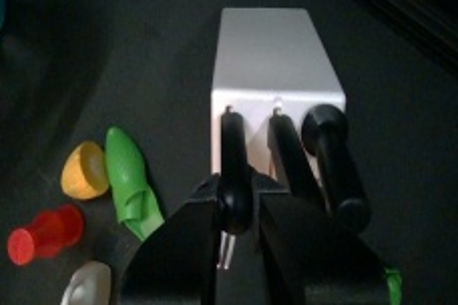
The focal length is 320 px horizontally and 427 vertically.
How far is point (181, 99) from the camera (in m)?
0.31
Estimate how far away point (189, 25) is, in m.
0.31
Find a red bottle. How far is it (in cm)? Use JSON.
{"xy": [49, 233], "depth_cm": 26.0}
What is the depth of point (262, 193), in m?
0.12
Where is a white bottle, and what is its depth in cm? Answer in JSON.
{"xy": [85, 299], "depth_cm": 26.6}
